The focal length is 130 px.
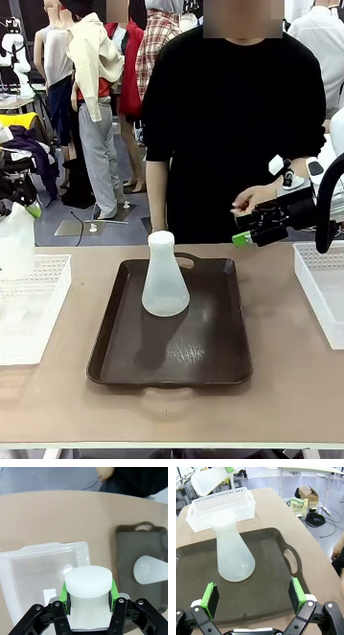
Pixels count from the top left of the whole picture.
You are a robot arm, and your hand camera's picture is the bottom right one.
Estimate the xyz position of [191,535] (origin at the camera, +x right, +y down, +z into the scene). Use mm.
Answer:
(-288, -66, 479)

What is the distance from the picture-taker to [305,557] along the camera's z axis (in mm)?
377

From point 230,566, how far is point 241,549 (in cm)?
4.9

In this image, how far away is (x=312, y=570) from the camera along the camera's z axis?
34.5cm

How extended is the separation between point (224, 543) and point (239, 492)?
0.456m

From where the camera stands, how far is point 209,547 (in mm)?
412

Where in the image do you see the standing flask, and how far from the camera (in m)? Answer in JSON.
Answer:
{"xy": [231, 549], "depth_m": 0.260}

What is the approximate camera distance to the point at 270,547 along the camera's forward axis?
40.3 centimetres

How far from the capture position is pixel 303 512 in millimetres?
1912

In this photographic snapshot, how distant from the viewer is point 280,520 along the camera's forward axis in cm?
50.9

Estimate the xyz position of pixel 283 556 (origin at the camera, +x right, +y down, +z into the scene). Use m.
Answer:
(0.069, 0.016, 0.376)

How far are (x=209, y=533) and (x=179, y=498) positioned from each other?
2.724 m

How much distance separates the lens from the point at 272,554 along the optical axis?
1.253ft

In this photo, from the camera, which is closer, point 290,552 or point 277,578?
point 277,578

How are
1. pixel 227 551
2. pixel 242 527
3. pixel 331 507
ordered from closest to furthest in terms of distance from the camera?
pixel 227 551 → pixel 242 527 → pixel 331 507

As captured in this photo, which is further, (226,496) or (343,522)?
(343,522)

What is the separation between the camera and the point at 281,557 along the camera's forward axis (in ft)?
1.220

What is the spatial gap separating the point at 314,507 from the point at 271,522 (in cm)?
196.5
